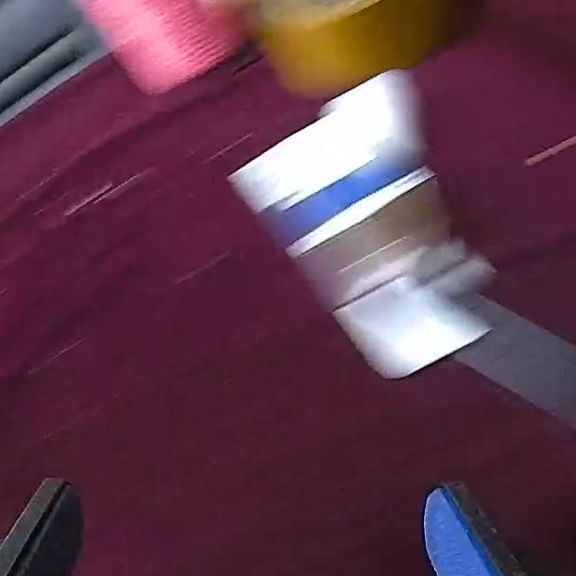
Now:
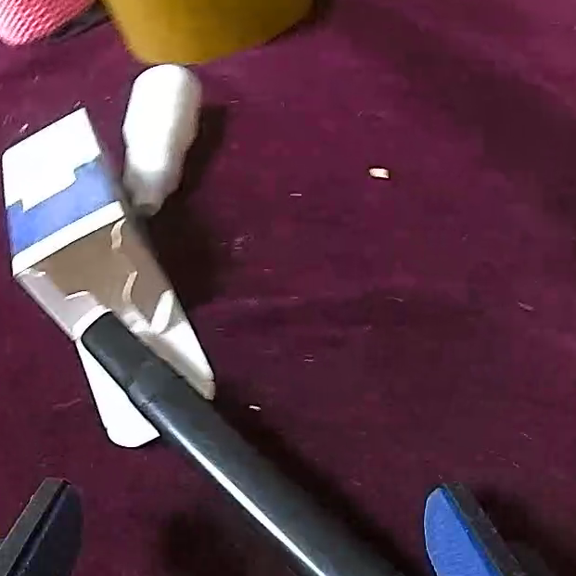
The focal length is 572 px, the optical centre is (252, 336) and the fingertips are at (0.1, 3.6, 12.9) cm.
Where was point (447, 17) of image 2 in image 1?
[566, 23]
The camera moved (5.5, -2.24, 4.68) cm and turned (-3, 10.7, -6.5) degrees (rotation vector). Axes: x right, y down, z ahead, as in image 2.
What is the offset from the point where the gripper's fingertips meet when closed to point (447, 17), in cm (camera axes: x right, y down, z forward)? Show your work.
Same point in image 1: (566, 23)
Lens distortion: too large to triangulate
Depth by eye ≈ 22.3 cm
Right of the camera ≈ 9.0 cm
Down from the camera ≈ -14.8 cm
From the fingertips = (right, down, depth) - fingertips = (9.0, -14.8, 22.3) - (0.1, 3.6, 12.9) = (8.9, -18.4, 9.4) cm
Between the fingers? no
